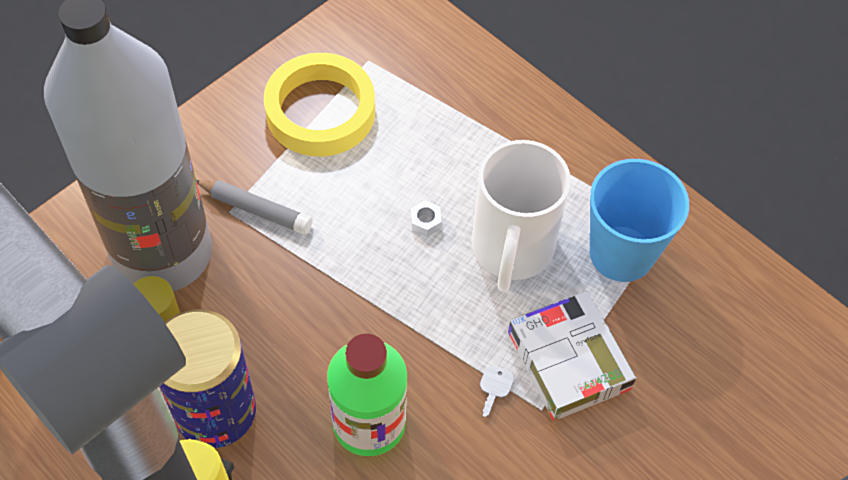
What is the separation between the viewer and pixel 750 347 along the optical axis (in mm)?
1009

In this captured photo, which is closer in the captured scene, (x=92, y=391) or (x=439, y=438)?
(x=92, y=391)

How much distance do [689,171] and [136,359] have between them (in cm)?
158.8

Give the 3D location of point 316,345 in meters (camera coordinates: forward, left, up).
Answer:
(1.001, 0.090, -0.089)

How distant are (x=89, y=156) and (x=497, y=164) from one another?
335 millimetres

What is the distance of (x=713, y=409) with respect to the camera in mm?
980

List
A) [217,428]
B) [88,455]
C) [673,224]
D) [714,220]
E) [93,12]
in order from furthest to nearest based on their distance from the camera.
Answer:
[714,220]
[673,224]
[217,428]
[93,12]
[88,455]

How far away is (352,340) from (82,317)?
36.0 centimetres

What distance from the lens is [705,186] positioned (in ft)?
6.483

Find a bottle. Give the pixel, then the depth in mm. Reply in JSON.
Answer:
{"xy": [127, 148], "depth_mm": 840}

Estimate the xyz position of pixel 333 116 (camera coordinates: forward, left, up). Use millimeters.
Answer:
(1119, 85, 116)

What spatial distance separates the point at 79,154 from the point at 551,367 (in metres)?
0.403

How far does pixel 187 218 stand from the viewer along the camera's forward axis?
37.69 inches

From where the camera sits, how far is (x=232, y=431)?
93.3 centimetres

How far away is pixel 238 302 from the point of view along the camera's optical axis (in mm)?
1020

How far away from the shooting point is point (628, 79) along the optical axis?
2086 mm

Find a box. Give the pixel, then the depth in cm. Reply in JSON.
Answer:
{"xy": [571, 355], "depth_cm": 97.1}

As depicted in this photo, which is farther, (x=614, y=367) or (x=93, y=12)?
(x=614, y=367)

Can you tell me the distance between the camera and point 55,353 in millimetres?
504
